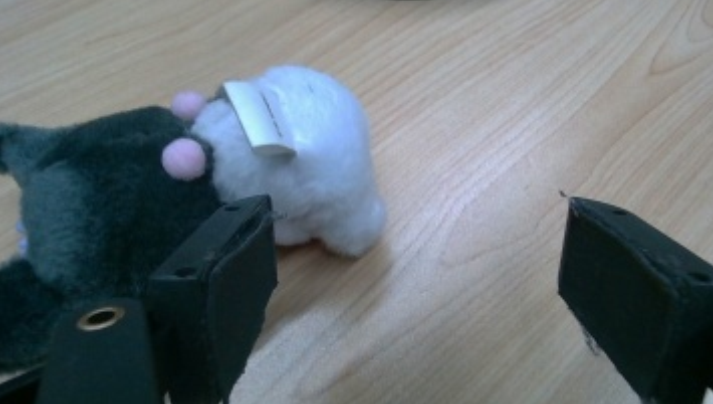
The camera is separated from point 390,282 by 14.0 cm.
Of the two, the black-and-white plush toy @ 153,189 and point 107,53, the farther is point 107,53.
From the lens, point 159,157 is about 11.7 cm away.
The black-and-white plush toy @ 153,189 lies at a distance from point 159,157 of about 0.9 cm.
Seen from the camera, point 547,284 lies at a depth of 13.3 cm.
